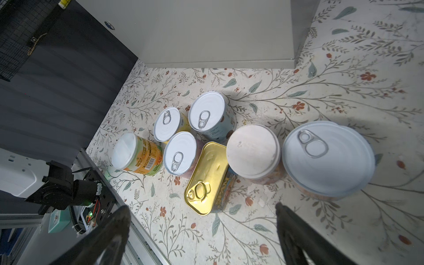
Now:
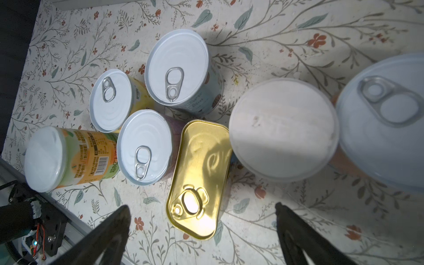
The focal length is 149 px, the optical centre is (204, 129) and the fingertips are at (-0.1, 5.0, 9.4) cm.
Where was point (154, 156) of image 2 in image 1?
[184, 159]
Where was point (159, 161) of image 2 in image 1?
[186, 162]
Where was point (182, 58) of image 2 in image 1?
[210, 106]
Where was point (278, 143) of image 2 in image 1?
[248, 156]
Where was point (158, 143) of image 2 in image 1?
[188, 152]
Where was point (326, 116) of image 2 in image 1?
[272, 145]
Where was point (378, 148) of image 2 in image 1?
[302, 167]
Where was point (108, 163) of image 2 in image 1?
[154, 163]
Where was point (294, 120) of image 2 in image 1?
[258, 145]
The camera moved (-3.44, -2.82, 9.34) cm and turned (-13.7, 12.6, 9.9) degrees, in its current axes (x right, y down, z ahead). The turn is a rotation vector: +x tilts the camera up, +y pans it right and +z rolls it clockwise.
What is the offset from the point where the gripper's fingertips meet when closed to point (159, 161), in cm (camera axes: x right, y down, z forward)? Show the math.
Same point in image 1: (186, 162)
Lens distortion: small
Without the rotation = (186, 162) rotated by (13.7, -12.6, -9.9) degrees = (155, 132)
Parallax in y = 132 - 161 = -29 px
Pixels from centre = 132 - 129 = 3 px
Depth = (focal length × move down - pixels from centre × move ahead) / parallax = (149 × (-2.82) - 3 × 9.34) / (-29) = (-420.18 - 28.02) / (-29) = -448.2 / (-29) = 15.5 cm
Right of the camera = (x - centre x) × depth / focal length = (159 - 204) × 15.5 / 149 = -4.7 cm
Down from the camera = (y - centre y) × depth / focal length = (161 - 129) × 15.5 / 149 = 3.3 cm
From the fingertips = (right, down, depth) - fingertips = (-4.7, 3.3, 15.5) - (-0.1, 5.0, 9.4) = (-4.6, -1.7, 6.1) cm
Is that point where the fingertips would close? no
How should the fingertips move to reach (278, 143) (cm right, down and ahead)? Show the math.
Same point in image 1: (248, 156)
Lens distortion: small
Without the rotation = (248, 156) rotated by (13.7, -12.6, -9.9) degrees = (215, 115)
Parallax in x = 215 - 278 = -63 px
Pixels from centre = 215 - 204 = 11 px
Depth = (focal length × move right - pixels from centre × move ahead) / parallax = (149 × (-3.44) - 11 × 9.34) / (-63) = (-512.56 - 102.74) / (-63) = -615.3 / (-63) = 9.8 cm
Right of the camera = (x - centre x) × depth / focal length = (278 - 204) × 9.8 / 149 = 4.9 cm
Down from the camera = (y - centre y) × depth / focal length = (143 - 129) × 9.8 / 149 = 0.9 cm
From the fingertips = (right, down, depth) - fingertips = (4.9, 0.9, 9.8) - (-0.1, 5.0, 9.4) = (5.0, -4.1, 0.4) cm
Is that point where the fingertips would close? no
